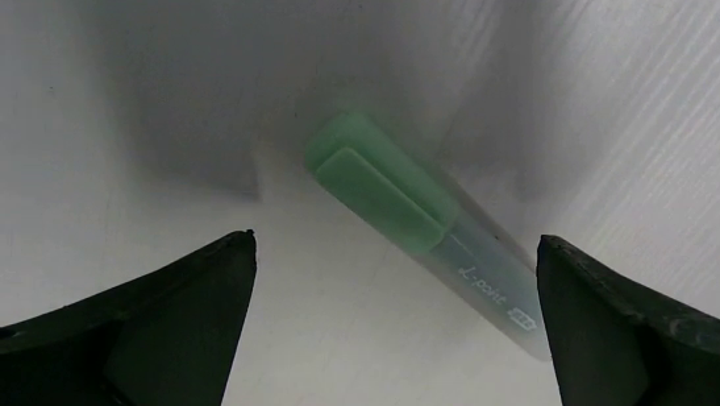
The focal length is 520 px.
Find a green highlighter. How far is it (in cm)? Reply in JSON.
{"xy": [352, 158], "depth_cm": 13.7}
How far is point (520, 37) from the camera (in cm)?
13.5
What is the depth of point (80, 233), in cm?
17.0
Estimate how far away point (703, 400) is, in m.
0.06
